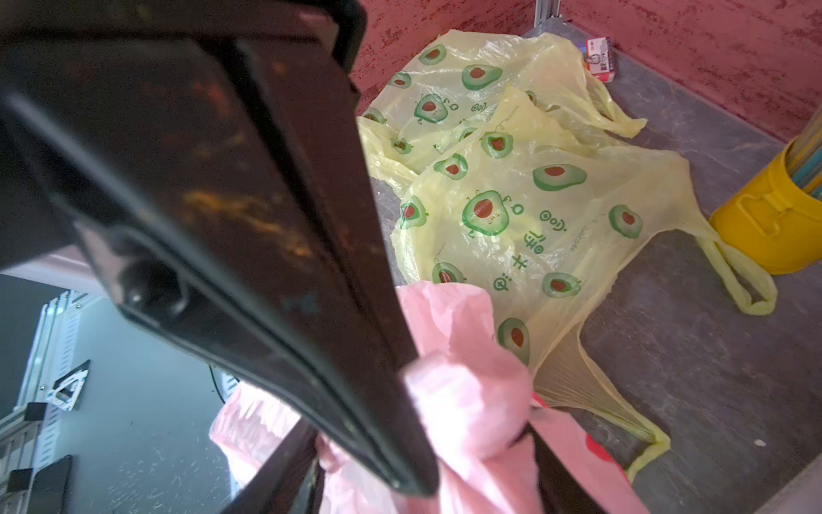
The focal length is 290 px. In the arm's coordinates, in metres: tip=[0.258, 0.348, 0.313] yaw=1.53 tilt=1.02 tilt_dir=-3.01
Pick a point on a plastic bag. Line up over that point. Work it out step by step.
Plastic bag: pixel (535, 202)
Going straight down, the gripper lands at: (475, 428)
Gap right in the picture ≈ 0.112 m
Gap up in the picture ≈ 0.250 m
Picture right, in the arm's axes = (cos(yaw), sin(yaw)) = (cos(1.53), sin(1.53)) = (0.041, 0.999)
Picture up, in the arm's axes = (-sin(yaw), cos(yaw)) = (-0.999, 0.041)
Move = gap right × picture right + gap up × picture up = 0.112 × (0.041, 0.999) + 0.250 × (-0.999, 0.041) = (-0.245, 0.122) m
New position = tip + move = (0.258, 0.348) + (-0.245, 0.122) = (0.013, 0.470) m
Length of the move = √((-0.245)² + 0.122²) = 0.274 m
Lined up already (within 0.02 m)? 0.274 ≥ 0.02, so no
